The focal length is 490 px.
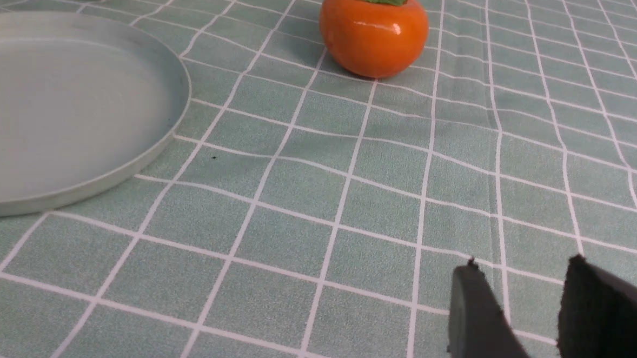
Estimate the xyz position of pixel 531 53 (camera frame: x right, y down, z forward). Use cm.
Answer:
(20.6, -12.1, 47.0)

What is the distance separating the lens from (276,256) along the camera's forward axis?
25.9 centimetres

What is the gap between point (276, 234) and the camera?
27.0 centimetres

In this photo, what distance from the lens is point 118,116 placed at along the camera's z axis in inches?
12.51

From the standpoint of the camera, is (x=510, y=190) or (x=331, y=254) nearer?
(x=331, y=254)

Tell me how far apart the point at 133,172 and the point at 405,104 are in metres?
0.205

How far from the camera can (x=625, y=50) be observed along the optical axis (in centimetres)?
50.8

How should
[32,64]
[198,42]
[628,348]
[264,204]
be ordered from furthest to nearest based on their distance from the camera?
1. [198,42]
2. [32,64]
3. [264,204]
4. [628,348]

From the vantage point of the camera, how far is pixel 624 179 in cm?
34.7

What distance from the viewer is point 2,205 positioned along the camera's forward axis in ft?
0.803

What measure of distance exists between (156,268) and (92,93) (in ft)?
0.491

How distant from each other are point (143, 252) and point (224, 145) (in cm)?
9.4

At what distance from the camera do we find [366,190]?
0.995 feet

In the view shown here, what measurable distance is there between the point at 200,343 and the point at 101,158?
5.23 inches

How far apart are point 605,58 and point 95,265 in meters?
0.492

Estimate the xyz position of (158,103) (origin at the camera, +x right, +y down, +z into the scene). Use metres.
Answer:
(-0.107, -0.051, 0.332)

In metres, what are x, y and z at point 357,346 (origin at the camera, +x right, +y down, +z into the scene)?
(0.018, 0.078, 0.228)

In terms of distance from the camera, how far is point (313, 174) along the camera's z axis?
30.7 cm

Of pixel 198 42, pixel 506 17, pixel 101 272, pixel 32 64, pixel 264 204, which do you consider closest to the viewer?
pixel 101 272

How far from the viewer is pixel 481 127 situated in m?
0.368

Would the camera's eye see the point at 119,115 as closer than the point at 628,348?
No

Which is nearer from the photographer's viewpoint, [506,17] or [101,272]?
[101,272]

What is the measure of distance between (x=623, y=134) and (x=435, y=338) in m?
0.268
